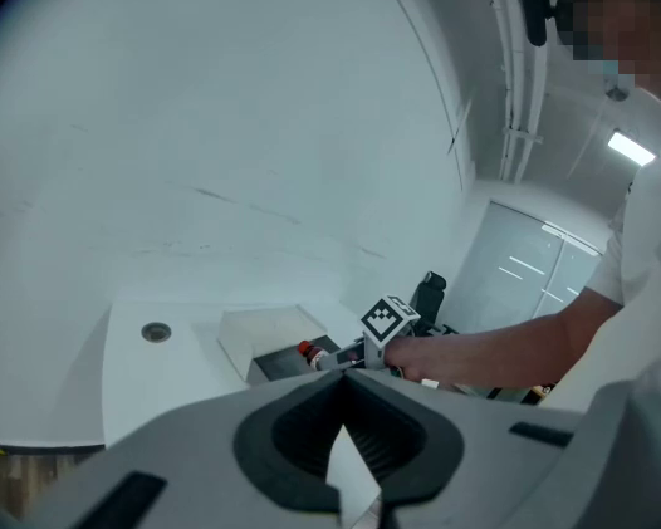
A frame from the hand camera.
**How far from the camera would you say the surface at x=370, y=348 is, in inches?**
Maybe 10.9 in.

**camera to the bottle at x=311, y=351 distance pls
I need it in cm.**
About 35.6 cm.

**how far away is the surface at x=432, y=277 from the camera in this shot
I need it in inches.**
Looks like 72.7 in.

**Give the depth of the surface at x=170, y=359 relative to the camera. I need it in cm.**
About 27.6 cm from the camera.

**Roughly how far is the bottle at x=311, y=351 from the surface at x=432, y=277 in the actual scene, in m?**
My estimate is 1.866 m.

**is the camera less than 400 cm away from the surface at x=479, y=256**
Yes

